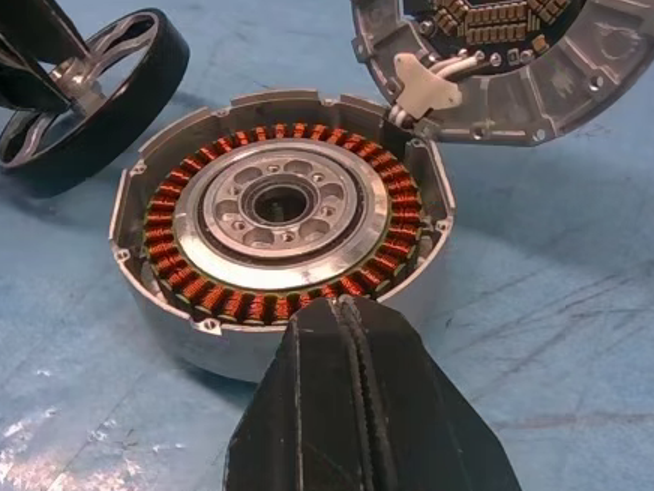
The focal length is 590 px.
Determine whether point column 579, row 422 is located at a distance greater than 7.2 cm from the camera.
Yes.
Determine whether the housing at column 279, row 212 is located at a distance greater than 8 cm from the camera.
Yes.
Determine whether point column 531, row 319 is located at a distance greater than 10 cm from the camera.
Yes.
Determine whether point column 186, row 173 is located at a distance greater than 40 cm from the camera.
No.
